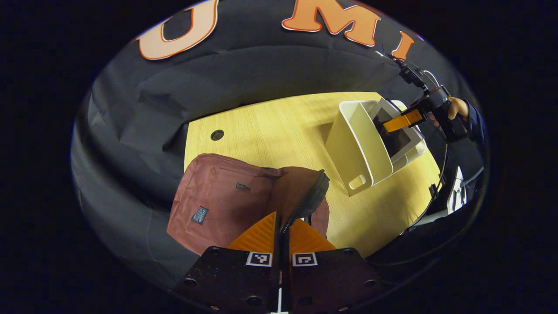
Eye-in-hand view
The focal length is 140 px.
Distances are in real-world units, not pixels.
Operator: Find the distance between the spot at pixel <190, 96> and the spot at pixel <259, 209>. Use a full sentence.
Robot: The spot at pixel <190, 96> and the spot at pixel <259, 209> sit about 0.479 meters from each other.
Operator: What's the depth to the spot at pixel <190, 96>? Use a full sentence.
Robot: Measured from the camera, the spot at pixel <190, 96> is 0.381 meters away.
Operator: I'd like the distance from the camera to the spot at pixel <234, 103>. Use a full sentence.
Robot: The distance from the camera to the spot at pixel <234, 103> is 0.501 meters.
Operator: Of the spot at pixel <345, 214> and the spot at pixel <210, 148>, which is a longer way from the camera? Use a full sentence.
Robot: Between the spot at pixel <345, 214> and the spot at pixel <210, 148>, the more distant from the lens is the spot at pixel <210, 148>.
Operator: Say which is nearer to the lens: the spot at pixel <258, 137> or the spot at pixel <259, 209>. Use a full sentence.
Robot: Checking the spot at pixel <258, 137> against the spot at pixel <259, 209>, the one with less depth is the spot at pixel <259, 209>.
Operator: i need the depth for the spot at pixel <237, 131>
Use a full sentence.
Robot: The spot at pixel <237, 131> has a depth from the camera of 0.513 meters.
